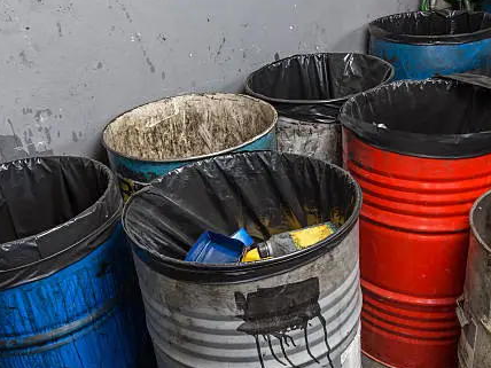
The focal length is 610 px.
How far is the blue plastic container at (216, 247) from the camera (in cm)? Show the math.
Edge pixels: (192, 245), (244, 253)
True size ≈ 14.1 cm
Apparent size = √((244 − 192)² + (253 − 245)²) = 53 px
Distance from the camera = focal length × true size / apparent size = 610 × 14.1 / 53 = 162.3 cm
